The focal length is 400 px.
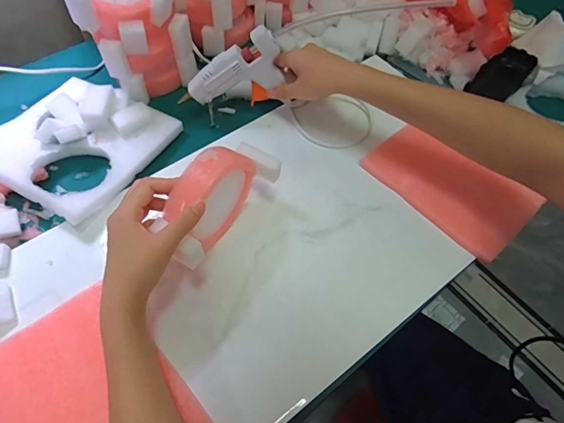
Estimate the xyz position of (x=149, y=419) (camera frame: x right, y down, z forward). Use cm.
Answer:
(-9.5, 14.8, 27.8)

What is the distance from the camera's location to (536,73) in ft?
1.742

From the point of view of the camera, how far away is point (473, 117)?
14.09 inches

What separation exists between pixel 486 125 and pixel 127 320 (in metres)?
0.344

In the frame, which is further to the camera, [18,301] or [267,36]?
[267,36]

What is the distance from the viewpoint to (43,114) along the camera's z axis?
489mm

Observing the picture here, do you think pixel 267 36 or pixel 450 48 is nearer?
pixel 267 36

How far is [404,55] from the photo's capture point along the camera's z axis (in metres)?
0.562

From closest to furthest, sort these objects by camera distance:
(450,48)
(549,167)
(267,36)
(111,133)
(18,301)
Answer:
(549,167)
(18,301)
(267,36)
(111,133)
(450,48)

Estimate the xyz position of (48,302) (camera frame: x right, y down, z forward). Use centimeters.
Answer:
(-22.4, 8.7, 37.8)

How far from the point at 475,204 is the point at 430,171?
0.197 ft

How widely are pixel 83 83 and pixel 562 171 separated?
1.832ft

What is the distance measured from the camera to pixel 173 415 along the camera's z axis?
29.4 centimetres

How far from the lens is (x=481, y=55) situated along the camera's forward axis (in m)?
0.520

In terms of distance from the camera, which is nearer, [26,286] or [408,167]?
[26,286]

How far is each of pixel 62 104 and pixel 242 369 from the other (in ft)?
1.281

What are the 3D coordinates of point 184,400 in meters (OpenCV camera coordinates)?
(-0.082, 0.158, 0.327)

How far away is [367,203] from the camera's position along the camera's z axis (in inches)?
17.48

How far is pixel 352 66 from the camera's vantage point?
414 millimetres

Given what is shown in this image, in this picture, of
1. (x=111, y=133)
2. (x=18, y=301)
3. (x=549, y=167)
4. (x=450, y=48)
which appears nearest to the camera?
(x=549, y=167)

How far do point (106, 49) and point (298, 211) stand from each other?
0.942ft

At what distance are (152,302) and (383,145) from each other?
1.025 ft

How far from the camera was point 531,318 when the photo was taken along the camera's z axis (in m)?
1.147
